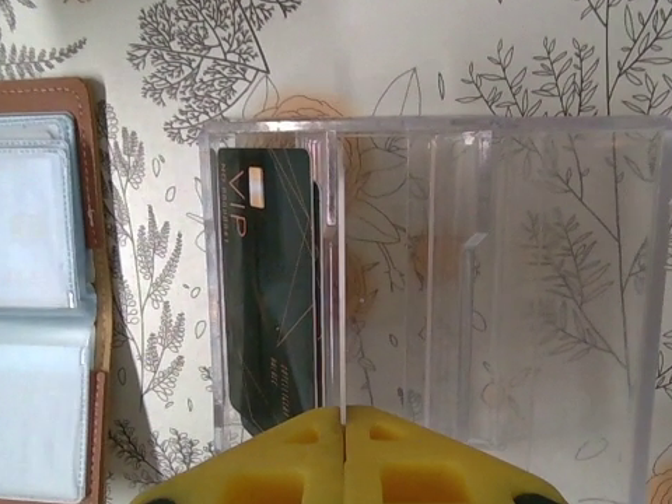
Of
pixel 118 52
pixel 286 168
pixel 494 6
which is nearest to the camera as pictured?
pixel 286 168

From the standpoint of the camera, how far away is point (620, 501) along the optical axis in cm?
18.0

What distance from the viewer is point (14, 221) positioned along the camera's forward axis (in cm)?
18.1

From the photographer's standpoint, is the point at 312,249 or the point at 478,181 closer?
the point at 312,249

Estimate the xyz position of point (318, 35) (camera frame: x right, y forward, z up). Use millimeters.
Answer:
(-5, 166, 67)

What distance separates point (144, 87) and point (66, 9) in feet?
0.123

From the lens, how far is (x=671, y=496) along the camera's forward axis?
0.581 feet

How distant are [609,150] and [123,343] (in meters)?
0.174

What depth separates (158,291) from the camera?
0.192 m

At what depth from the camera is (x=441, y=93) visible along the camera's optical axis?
0.163 meters

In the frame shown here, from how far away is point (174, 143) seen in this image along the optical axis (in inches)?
7.09

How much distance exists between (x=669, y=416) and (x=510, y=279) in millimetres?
66

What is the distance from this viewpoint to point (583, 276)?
167mm

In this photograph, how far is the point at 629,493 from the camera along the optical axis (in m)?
0.179

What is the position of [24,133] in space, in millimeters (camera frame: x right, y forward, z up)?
(-104, 179, 39)

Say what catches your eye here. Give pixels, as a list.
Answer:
- clear tray (556, 312)

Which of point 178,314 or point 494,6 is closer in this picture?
point 494,6

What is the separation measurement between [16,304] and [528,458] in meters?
0.180
